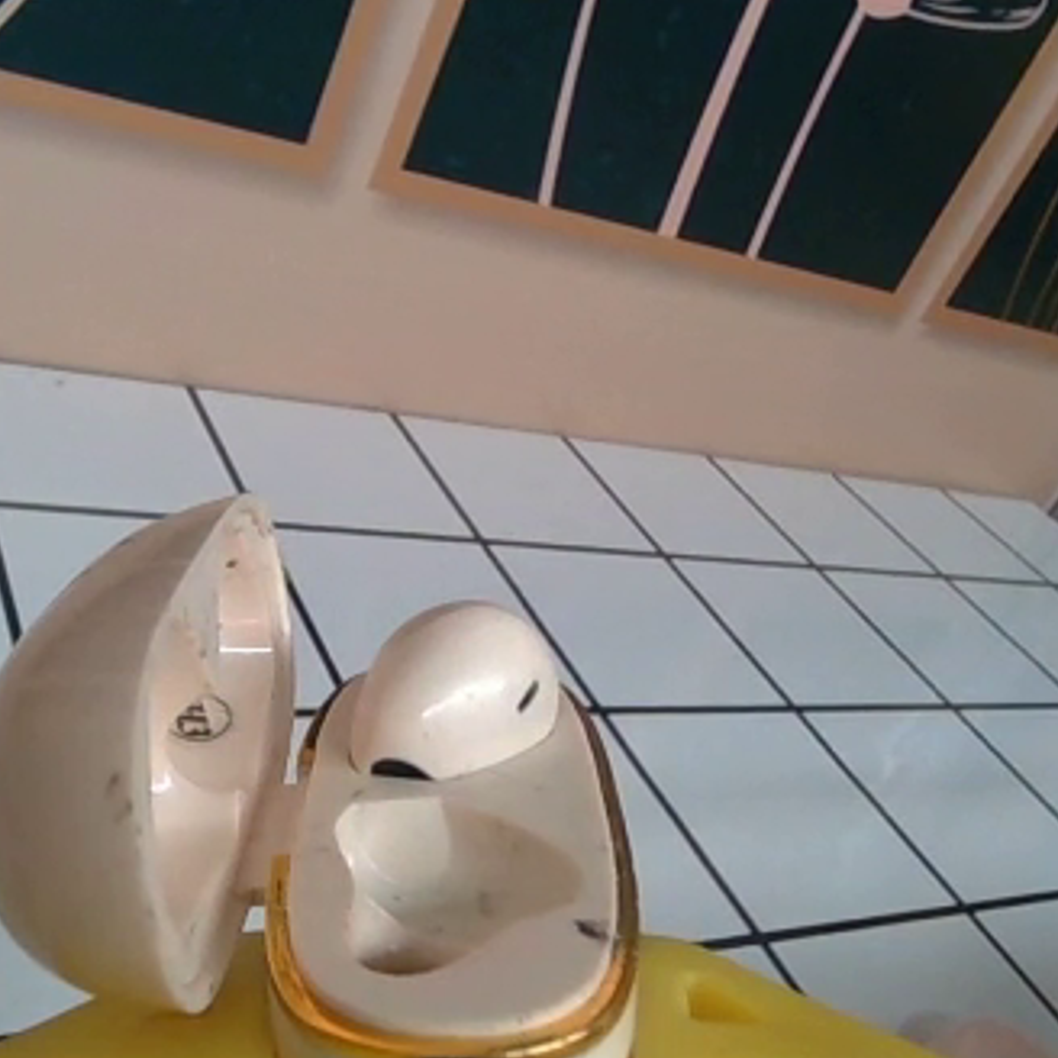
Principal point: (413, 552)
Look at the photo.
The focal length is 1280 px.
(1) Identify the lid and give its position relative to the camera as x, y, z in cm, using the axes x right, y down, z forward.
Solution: [-1.6, 1.1, 7.4]
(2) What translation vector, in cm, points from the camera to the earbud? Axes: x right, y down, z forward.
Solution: [0.3, 1.0, 8.7]
